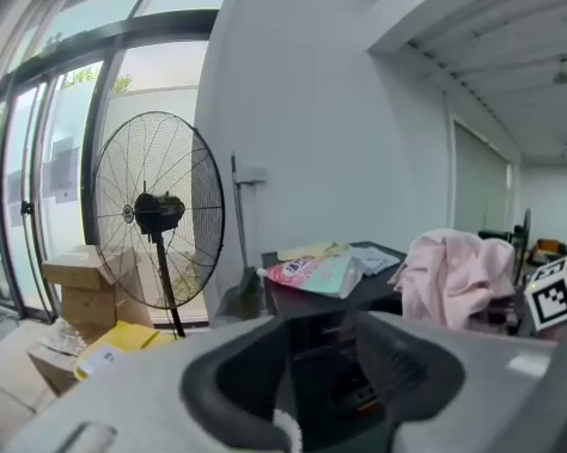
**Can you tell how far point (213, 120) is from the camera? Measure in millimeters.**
916 mm

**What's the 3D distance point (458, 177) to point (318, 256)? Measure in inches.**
87.4 in

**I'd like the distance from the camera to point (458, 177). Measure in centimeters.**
149.5 cm

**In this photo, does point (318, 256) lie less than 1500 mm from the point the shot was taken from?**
yes

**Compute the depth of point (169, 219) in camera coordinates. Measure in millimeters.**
727 mm

